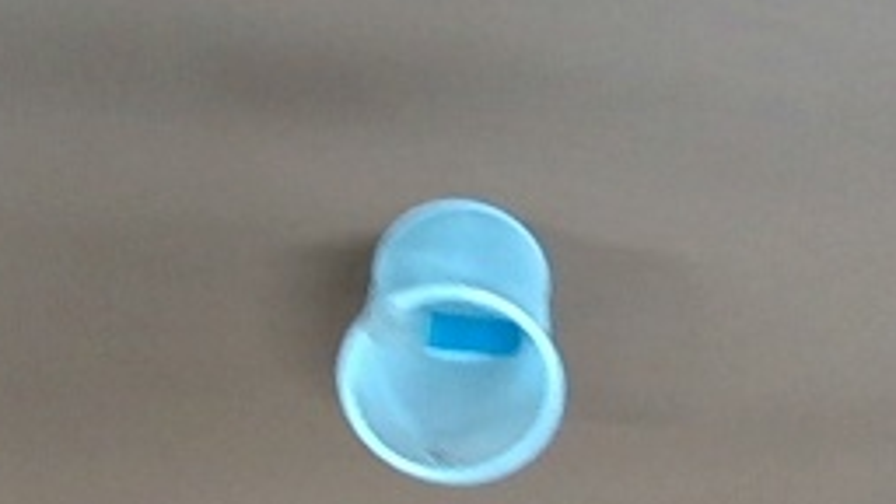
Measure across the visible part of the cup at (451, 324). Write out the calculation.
Actual span ~ 12.9 cm
Endpoints: (451, 201), (451, 484)
Span in the image = 484 - 201 = 283 px
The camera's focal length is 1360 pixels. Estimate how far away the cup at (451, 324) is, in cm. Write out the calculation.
Distance from the camera = focal length * actual span / span in the image = 1360 * 12.9 / 283 = 62.0 cm
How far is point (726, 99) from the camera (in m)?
0.616
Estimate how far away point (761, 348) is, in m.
0.649
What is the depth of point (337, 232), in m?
0.643
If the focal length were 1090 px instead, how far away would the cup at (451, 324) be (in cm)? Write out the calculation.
Distance from the camera = focal length * actual span / span in the image = 1090 * 12.9 / 283 = 49.7 cm
